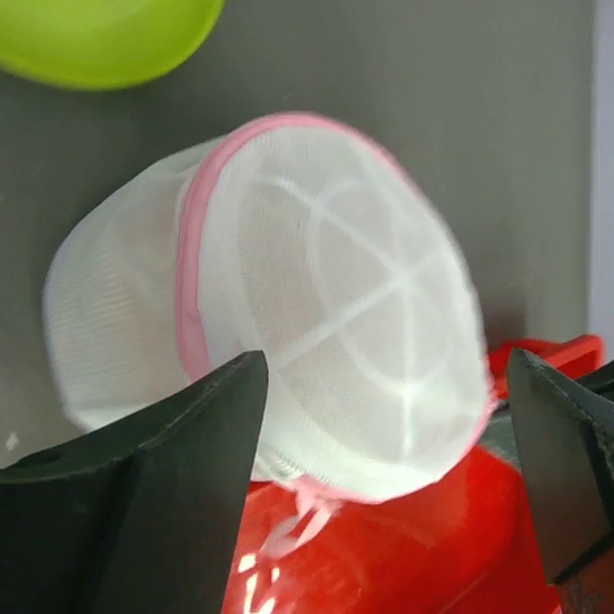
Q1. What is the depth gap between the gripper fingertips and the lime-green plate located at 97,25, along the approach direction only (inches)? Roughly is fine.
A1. 7 in

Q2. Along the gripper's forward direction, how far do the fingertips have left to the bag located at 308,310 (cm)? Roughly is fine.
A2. 4 cm

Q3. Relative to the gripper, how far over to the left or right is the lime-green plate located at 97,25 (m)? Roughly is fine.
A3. Left by 0.14 m

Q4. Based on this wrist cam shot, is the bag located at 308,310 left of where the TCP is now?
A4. Yes

